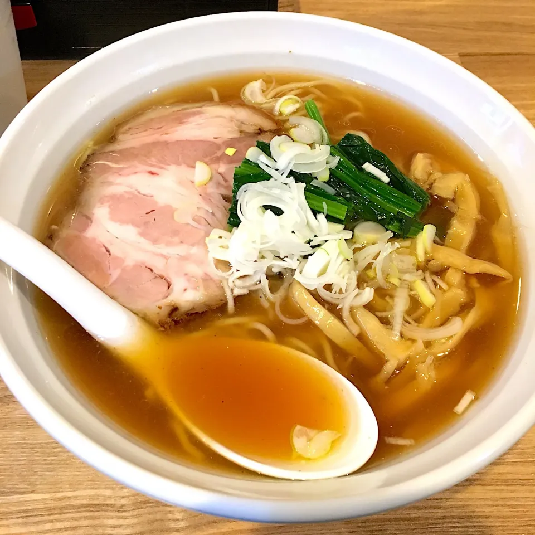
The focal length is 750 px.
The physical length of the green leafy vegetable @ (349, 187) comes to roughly 2.9 in.
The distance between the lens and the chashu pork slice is 11.1 in.
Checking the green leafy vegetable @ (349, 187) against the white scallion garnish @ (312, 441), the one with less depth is the white scallion garnish.
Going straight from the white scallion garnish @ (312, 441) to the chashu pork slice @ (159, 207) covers 4.1 in.
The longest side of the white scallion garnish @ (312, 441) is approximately 0.6 in.
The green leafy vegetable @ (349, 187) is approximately 1.3 in in width.
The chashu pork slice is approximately 3.2 in in width.
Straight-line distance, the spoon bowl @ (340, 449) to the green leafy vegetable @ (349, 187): 3.9 in.
